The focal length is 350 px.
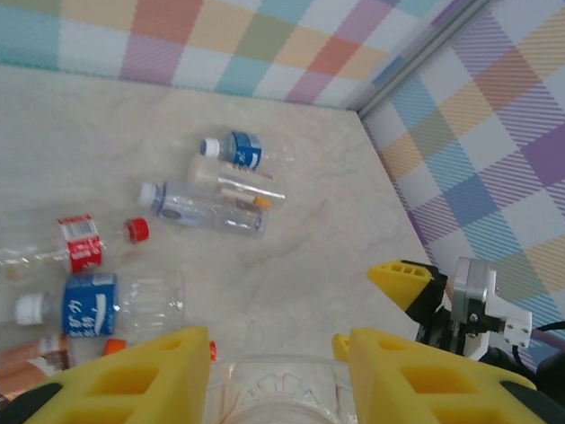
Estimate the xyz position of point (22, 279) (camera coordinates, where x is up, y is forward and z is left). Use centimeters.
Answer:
(-6.8, 34.3, 26.0)

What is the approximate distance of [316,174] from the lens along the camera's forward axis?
71.3 centimetres

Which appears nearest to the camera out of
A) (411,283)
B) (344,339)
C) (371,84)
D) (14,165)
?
(344,339)

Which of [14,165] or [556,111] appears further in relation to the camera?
[556,111]

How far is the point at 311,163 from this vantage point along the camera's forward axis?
2.367ft

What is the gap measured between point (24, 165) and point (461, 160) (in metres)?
0.785

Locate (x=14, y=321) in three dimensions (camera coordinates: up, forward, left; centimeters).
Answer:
(-11.1, 34.9, 27.1)

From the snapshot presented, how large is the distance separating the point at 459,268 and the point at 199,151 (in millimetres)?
429

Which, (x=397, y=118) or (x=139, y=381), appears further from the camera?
(x=397, y=118)

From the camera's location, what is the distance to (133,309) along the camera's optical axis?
36.2 cm

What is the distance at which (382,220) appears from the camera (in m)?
0.761

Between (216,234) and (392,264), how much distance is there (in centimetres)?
26.3

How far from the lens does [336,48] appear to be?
70.1cm

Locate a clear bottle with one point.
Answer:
(281, 391)

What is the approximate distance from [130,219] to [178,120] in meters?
0.230

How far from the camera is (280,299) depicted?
532 millimetres

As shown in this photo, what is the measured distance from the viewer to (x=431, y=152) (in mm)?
816

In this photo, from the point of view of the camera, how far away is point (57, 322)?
13.73 inches
